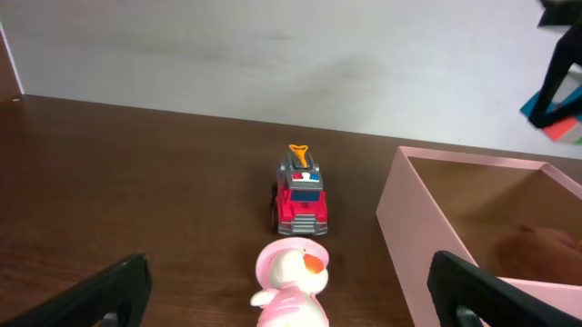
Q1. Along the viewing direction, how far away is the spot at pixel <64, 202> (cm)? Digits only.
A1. 35.3

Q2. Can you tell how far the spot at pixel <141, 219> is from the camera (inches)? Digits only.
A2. 13.5

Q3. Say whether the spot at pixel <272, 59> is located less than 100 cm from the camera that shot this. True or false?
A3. True

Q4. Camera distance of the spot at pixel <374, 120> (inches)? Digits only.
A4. 24.5

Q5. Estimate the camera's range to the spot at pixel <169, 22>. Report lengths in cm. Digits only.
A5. 54.0

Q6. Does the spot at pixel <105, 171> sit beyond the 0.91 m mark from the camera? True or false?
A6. False

